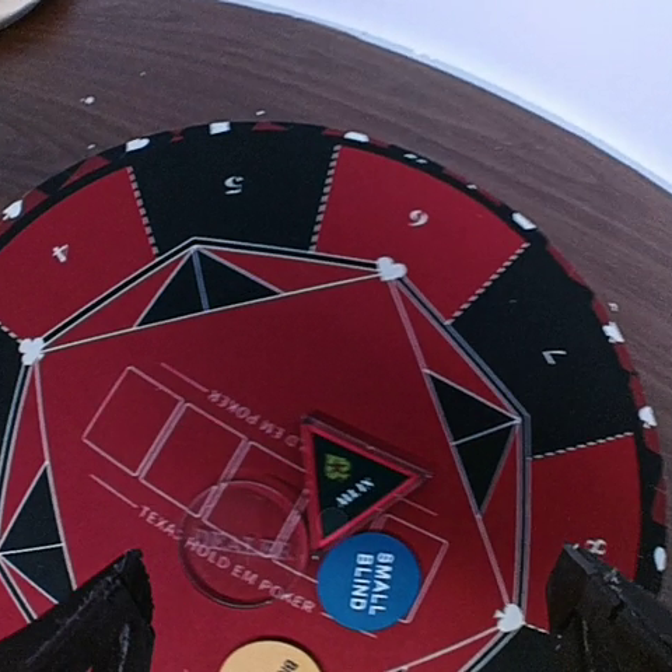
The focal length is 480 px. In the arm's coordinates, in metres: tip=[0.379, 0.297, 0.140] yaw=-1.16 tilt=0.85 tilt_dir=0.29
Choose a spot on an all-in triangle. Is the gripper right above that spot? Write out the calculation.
All-in triangle: pixel (354, 479)
Going straight down, the gripper lands at: (319, 560)
Gap right in the picture ≈ 0.016 m
Gap up in the picture ≈ 0.039 m
Picture right, in the arm's axes = (cos(yaw), sin(yaw)) = (cos(-1.16), sin(-1.16)) = (0.399, -0.917)
Picture up, in the arm's axes = (-sin(yaw), cos(yaw)) = (0.917, 0.399)
Move = gap right · picture right + gap up · picture up = 0.016 · (0.399, -0.917) + 0.039 · (0.917, 0.399) = (0.042, 0.001) m
New position = tip + move = (0.379, 0.297) + (0.042, 0.001) = (0.421, 0.298) m
Length of the move = √(0.042² + 0.001²) = 0.042 m
Lined up (within 0.02 m)? 0.042 ≥ 0.02, so no
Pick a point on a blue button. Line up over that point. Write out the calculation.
Blue button: pixel (370, 577)
Going straight down, the gripper lands at: (319, 560)
Gap right in the picture ≈ 0.023 m
Gap up in the picture ≈ -0.009 m
Picture right, in the arm's axes = (cos(yaw), sin(yaw)) = (cos(-1.16), sin(-1.16)) = (0.399, -0.917)
Picture up, in the arm's axes = (-sin(yaw), cos(yaw)) = (0.917, 0.399)
Move = gap right · picture right + gap up · picture up = 0.023 · (0.399, -0.917) + (-0.009) · (0.917, 0.399) = (0.001, -0.025) m
New position = tip + move = (0.379, 0.297) + (0.001, -0.025) = (0.380, 0.272) m
Length of the move = √(0.001² + (-0.025)²) = 0.025 m
Lined up to begin with (within 0.02 m)? 0.025 ≥ 0.02, so no
